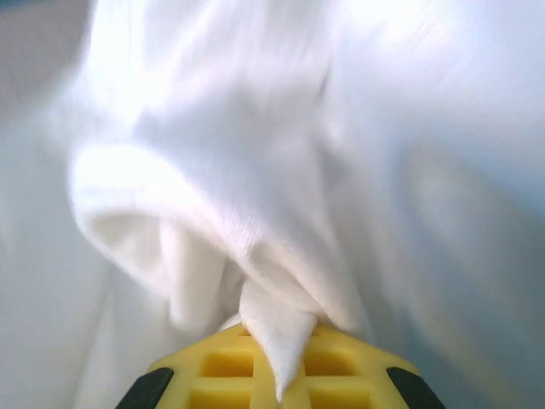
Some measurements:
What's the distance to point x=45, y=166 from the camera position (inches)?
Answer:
Depth: 12.2 inches.
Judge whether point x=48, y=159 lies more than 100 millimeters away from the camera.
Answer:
Yep.
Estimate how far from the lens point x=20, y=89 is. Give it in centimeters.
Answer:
That's 34.8 centimeters.
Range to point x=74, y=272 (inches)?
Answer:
About 10.6 inches.
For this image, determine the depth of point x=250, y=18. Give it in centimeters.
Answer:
Estimated at 19.5 centimeters.
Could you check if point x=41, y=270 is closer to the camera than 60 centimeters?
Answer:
Yep.
